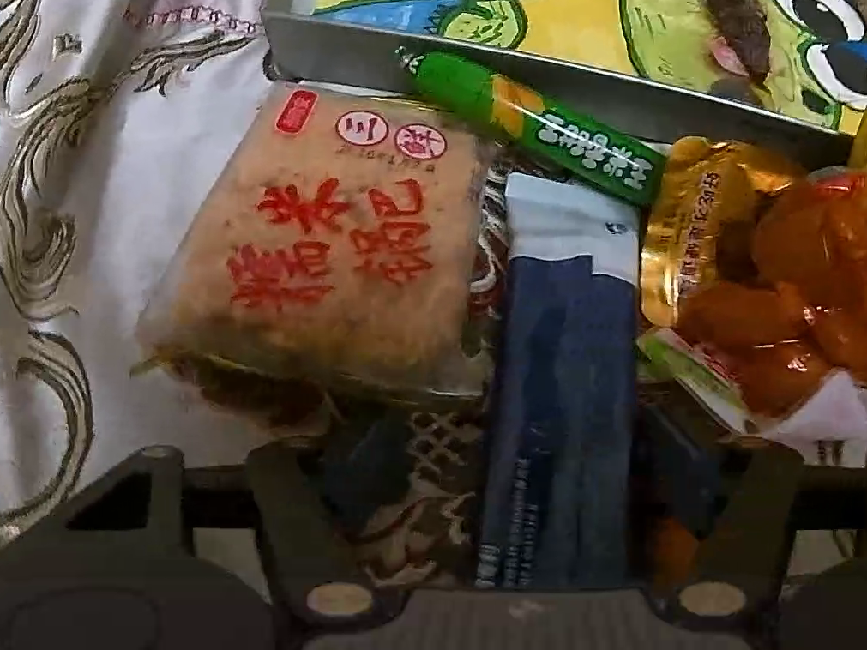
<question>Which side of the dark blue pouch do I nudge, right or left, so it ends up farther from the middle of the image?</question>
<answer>left</answer>
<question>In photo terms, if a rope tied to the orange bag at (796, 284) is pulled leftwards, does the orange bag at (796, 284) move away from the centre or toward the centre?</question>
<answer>toward the centre</answer>
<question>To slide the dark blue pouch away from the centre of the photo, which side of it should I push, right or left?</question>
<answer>left</answer>
